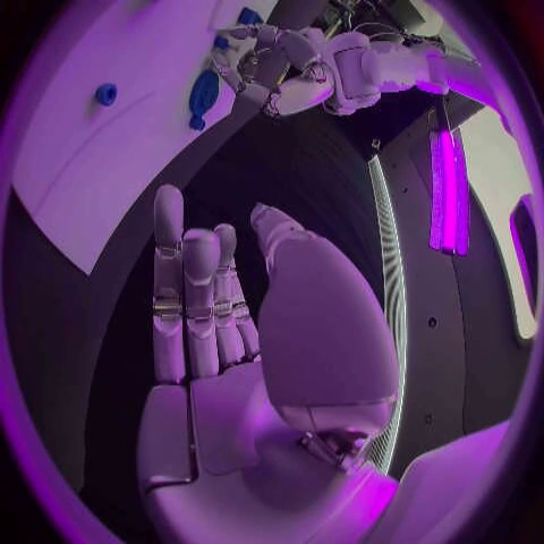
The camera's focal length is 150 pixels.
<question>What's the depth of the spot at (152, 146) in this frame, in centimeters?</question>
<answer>13.4 cm</answer>
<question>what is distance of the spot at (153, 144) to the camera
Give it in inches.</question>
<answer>5.3 in</answer>
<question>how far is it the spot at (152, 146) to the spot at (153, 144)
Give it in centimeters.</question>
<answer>0.3 cm</answer>
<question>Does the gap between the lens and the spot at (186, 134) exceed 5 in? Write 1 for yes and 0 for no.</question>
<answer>1</answer>
